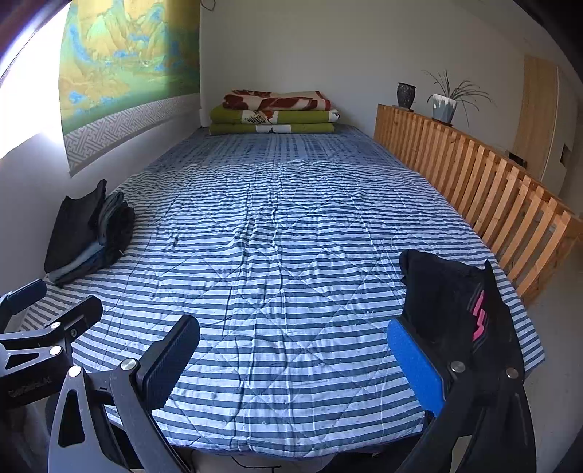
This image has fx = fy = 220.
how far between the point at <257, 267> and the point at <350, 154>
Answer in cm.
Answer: Somewhere around 84.8 cm.
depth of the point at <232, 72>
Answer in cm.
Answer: About 158.6 cm.
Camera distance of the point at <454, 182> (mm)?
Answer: That's 678 mm.
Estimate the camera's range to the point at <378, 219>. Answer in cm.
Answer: Maybe 57.5 cm.
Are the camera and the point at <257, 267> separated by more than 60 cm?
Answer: No.
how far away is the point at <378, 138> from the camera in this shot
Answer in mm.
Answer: It's 1338 mm away.
